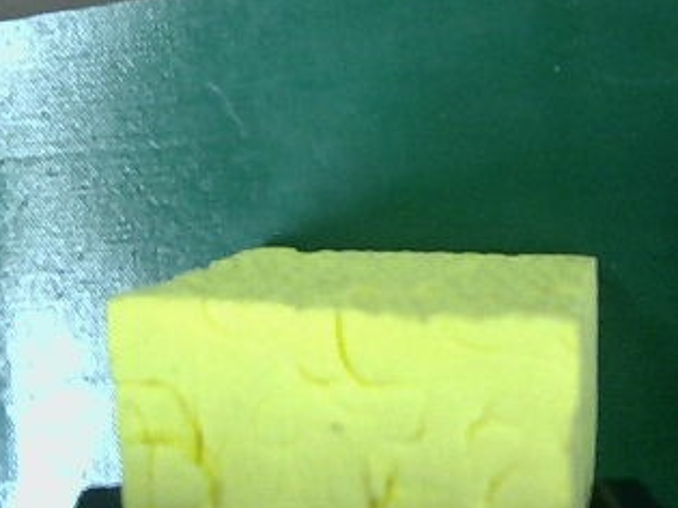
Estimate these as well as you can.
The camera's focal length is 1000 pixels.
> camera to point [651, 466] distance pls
17.3 cm
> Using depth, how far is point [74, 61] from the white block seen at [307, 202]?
Not in view
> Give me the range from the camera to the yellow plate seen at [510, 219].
Can't see any yellow plate
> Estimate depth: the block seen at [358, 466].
12.9 cm
